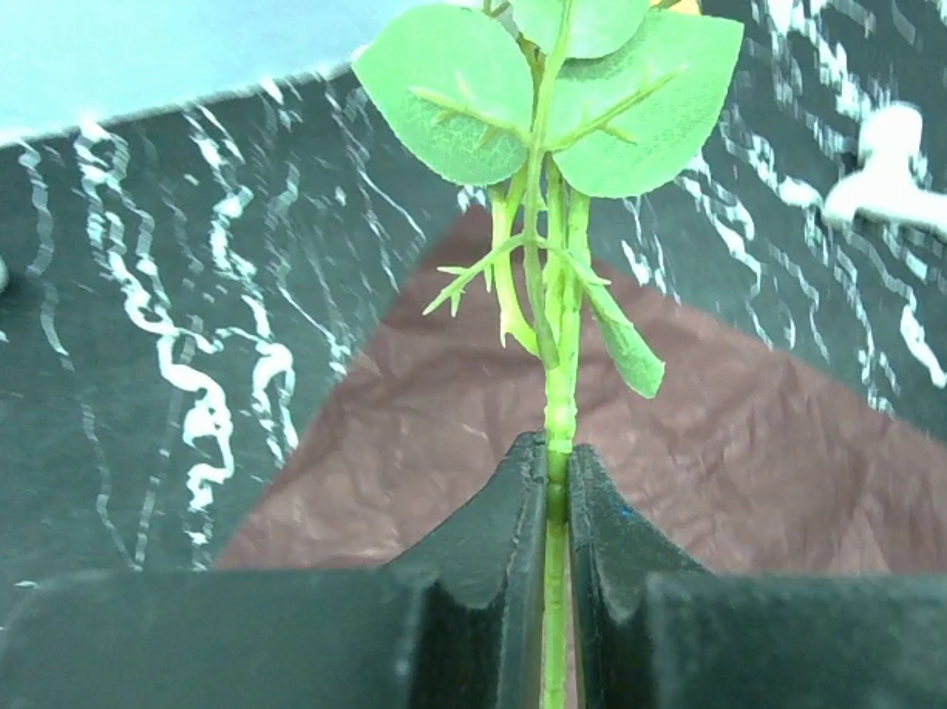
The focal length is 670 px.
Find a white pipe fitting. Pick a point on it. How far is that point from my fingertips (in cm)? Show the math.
Where the fingertips would meet: pixel (556, 456), depth ≈ 14.9 cm
White pipe fitting: pixel (876, 193), depth ≈ 42.8 cm
Forward = object depth − fingertip depth = 42.8 − 14.9 = 27.9 cm
Right of the fingertips ≈ 20.2 cm
Down from the fingertips ≈ -13.5 cm
Total distance = √(forward² + right² + down²) = √(27.9² + 20.2² + (-13.5)²) = 37.0 cm
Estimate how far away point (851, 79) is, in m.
0.48
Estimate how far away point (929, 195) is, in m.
0.43
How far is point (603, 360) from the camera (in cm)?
39.2
